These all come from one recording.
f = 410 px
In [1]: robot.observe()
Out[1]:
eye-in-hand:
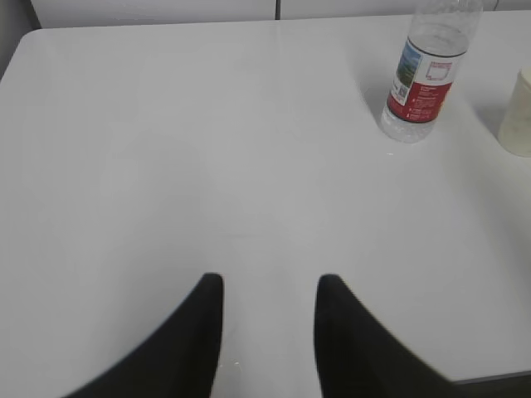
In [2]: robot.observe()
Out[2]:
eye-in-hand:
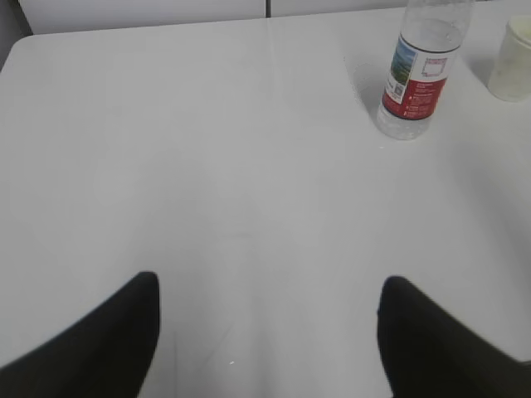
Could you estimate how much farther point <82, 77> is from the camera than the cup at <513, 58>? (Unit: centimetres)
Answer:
7.5 cm
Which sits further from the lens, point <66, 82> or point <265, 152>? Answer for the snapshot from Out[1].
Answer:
point <66, 82>
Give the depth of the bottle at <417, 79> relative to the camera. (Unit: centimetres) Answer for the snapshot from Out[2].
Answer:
41.6 cm
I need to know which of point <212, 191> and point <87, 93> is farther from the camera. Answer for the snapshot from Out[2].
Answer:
point <87, 93>
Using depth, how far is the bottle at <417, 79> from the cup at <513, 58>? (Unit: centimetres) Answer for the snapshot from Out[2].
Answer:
16.6 cm
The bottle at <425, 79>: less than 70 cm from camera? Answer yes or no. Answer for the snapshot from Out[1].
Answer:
yes
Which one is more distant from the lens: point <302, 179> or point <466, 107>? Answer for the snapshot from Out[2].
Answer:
point <466, 107>
